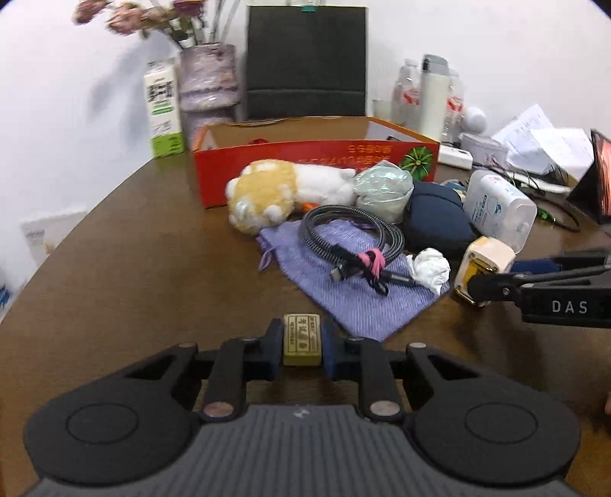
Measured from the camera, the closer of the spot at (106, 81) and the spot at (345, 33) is the spot at (345, 33).
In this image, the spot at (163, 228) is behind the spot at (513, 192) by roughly 7 cm.
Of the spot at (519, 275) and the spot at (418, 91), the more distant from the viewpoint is the spot at (418, 91).
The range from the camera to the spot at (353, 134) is 54 cm.
